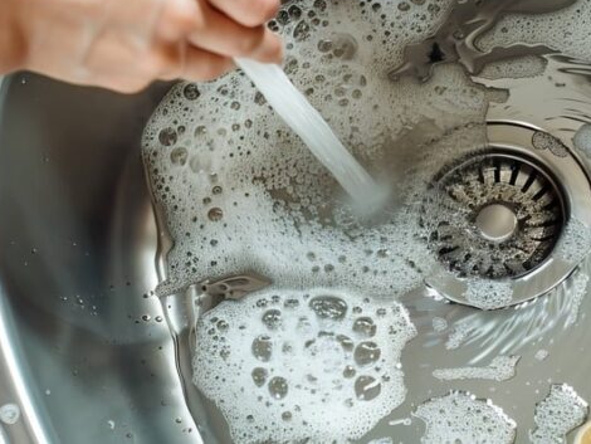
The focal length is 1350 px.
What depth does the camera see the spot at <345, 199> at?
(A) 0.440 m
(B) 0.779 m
(B) 0.779 m

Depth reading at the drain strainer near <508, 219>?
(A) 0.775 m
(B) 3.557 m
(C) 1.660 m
(A) 0.775 m

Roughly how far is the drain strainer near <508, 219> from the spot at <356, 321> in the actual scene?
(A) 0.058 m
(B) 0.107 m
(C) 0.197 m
(B) 0.107 m

